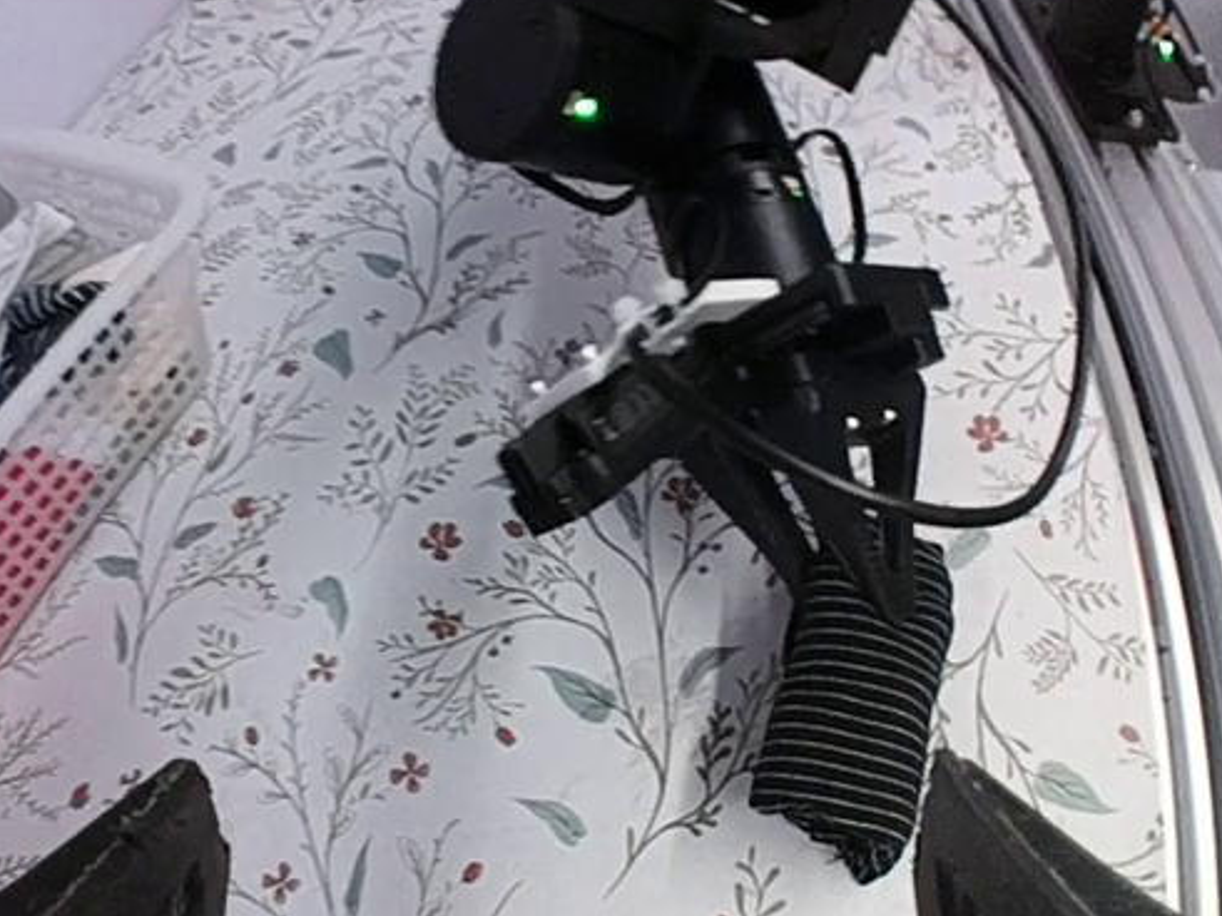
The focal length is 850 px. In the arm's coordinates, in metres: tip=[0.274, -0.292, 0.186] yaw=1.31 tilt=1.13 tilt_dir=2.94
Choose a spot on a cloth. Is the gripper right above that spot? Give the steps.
Cloth: at (842, 760)
Where the gripper would land: (646, 909)
Gap right in the image: about 0.059 m
Gap up in the image: about 0.035 m
Image right, in the arm's axes = (cos(yaw), sin(yaw)) = (cos(1.31), sin(1.31)) = (0.258, 0.966)
Image up, in the arm's axes = (-sin(yaw), cos(yaw)) = (-0.966, 0.258)
Move = gap right * image right + gap up * image up = 0.059 * (0.258, 0.966) + 0.035 * (-0.966, 0.258) = (-0.019, 0.066) m
New position = tip + move = (0.274, -0.292) + (-0.019, 0.066) = (0.255, -0.226) m
Length of the move = sqrt((-0.019)^2 + 0.066^2) = 0.069 m
Lined up (within 0.02 m)? 0.069 >= 0.02, so no
